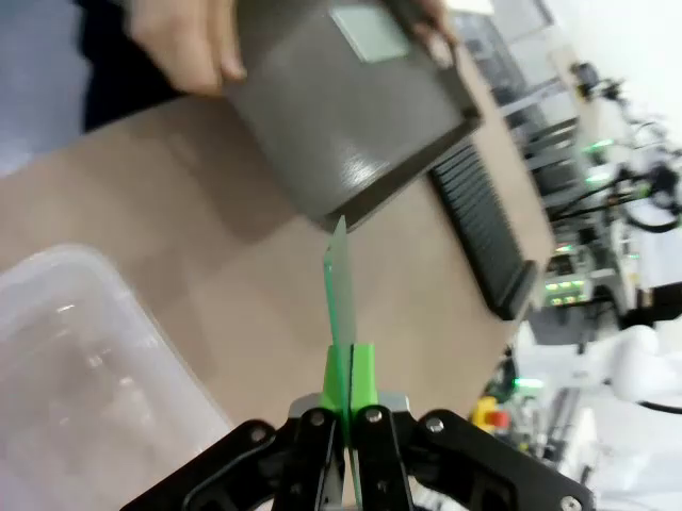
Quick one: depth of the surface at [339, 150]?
0.373m from the camera.

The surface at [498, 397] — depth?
0.837m from the camera.

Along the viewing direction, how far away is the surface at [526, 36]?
3.158m or so.

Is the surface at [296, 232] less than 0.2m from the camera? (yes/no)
No.

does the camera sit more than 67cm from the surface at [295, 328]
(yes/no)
No.

